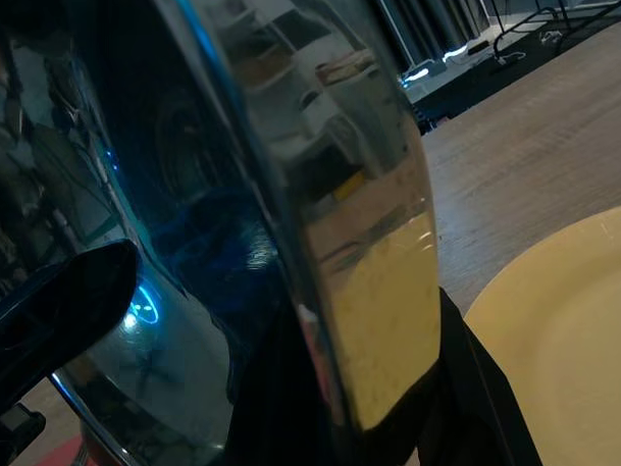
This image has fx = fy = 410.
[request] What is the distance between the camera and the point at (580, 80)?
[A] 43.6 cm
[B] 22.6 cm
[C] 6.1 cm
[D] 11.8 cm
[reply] A
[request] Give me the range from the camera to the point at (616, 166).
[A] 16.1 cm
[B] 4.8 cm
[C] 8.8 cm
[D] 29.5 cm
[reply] D
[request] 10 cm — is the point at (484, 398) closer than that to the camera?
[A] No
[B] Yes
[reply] B
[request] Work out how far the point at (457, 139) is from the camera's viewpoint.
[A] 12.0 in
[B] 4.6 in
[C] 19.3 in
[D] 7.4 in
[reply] C
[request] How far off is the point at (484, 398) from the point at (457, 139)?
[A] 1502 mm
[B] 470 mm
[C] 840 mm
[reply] B
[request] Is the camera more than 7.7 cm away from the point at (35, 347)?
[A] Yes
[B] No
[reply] A
